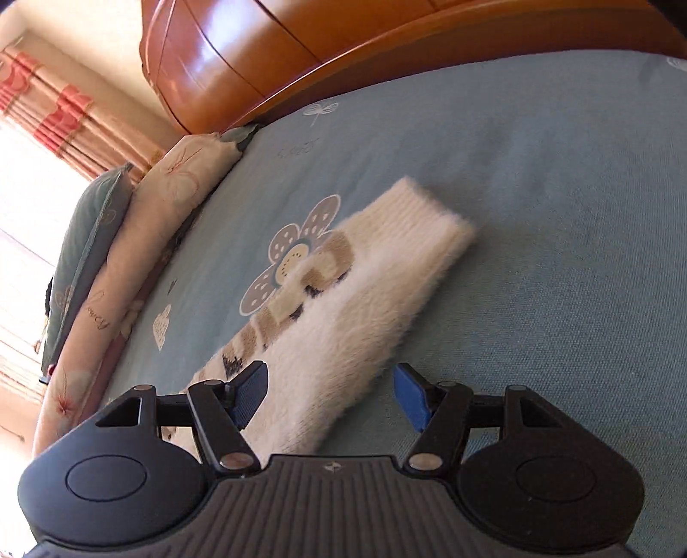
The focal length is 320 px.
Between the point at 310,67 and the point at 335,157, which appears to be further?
the point at 310,67

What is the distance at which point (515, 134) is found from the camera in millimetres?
176

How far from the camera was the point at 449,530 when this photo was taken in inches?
1.53

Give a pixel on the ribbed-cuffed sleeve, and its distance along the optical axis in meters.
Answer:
(374, 292), 0.171 meters

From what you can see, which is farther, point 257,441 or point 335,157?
point 335,157

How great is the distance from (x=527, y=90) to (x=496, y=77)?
0.163 feet

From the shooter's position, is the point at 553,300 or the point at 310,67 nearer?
the point at 553,300

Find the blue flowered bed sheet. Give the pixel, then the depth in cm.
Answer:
[537, 180], 15.1 cm

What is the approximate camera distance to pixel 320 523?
4.2 centimetres

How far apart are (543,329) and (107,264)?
92.1 cm

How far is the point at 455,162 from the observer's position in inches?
8.12

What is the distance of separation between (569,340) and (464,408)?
0.07 m

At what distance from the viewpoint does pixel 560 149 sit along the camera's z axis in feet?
0.48

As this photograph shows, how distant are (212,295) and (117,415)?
0.35m

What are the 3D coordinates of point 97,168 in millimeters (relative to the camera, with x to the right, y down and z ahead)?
(-1608, -862, 1612)

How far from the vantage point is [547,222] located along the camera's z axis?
13.8 cm

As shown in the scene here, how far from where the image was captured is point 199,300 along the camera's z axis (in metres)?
0.43

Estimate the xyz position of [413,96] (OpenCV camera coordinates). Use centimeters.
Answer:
(8.9, -21.9, 29.7)

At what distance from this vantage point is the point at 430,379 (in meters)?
0.15
